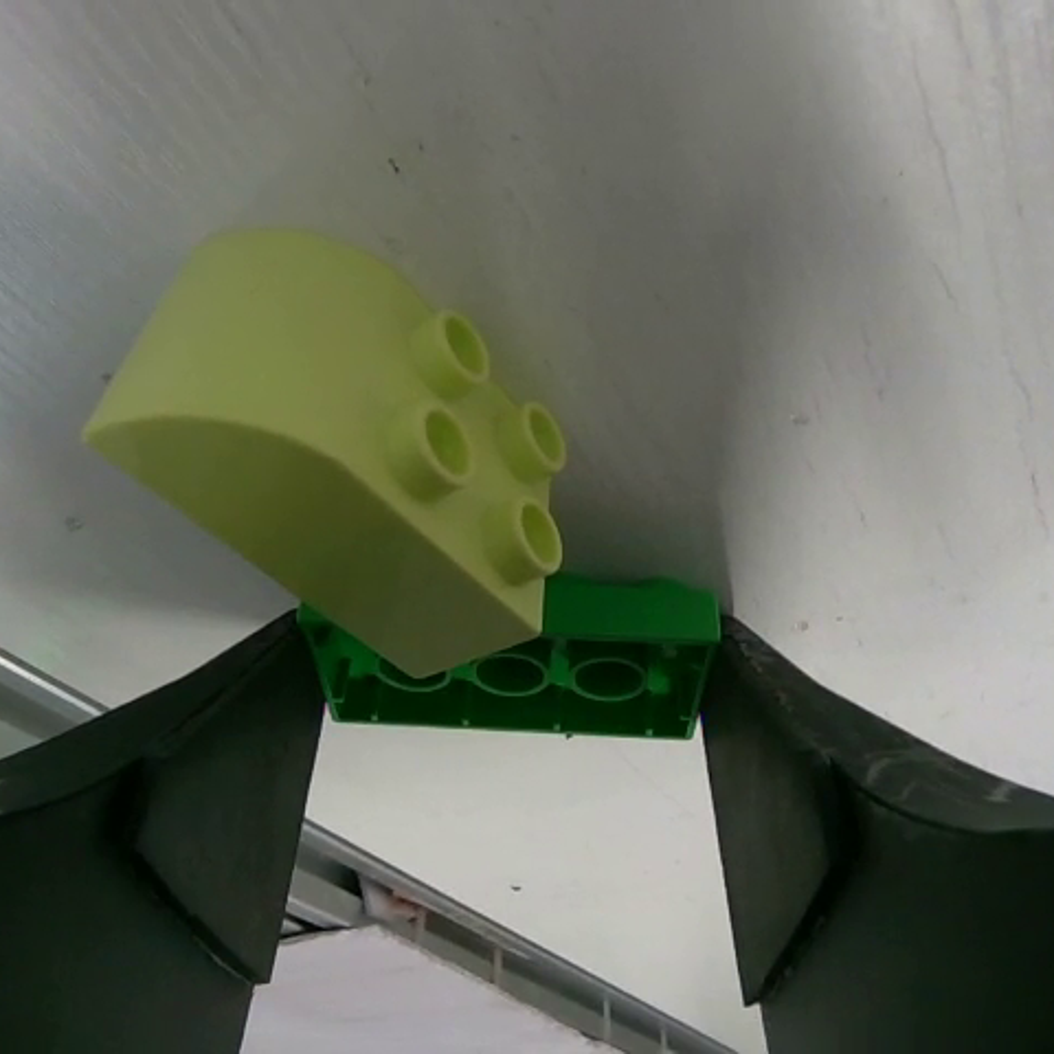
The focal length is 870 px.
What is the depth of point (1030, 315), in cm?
9.9
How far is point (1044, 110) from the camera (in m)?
0.082
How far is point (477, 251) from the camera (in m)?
0.096
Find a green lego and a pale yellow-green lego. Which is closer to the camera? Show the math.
Green lego: pixel (620, 659), depth ~ 13.4 cm
Pale yellow-green lego: pixel (293, 400), depth ~ 7.9 cm
Compare the depths: 7.9 < 13.4
Closer to the camera: pale yellow-green lego
